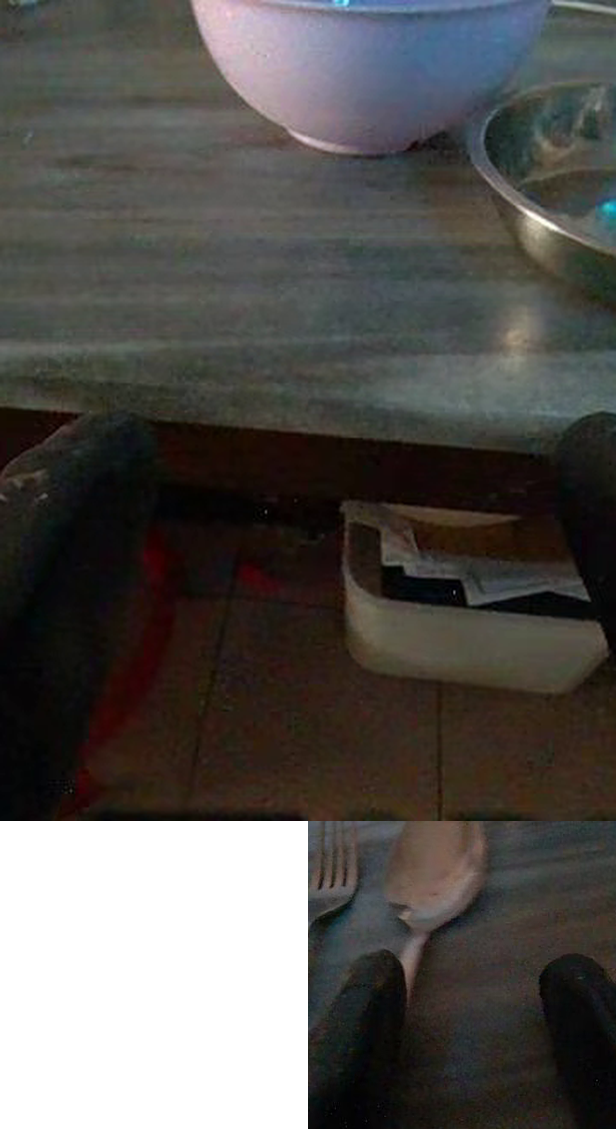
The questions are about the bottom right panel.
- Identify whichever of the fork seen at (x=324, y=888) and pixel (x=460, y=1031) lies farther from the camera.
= fork seen at (x=324, y=888)
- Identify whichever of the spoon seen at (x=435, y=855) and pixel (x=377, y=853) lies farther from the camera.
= pixel (x=377, y=853)
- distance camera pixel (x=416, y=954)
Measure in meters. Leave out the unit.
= 0.125
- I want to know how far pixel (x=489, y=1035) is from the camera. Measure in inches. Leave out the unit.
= 4.1
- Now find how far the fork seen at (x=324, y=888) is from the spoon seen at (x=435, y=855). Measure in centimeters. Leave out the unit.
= 5.2
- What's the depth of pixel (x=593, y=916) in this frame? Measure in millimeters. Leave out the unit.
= 129
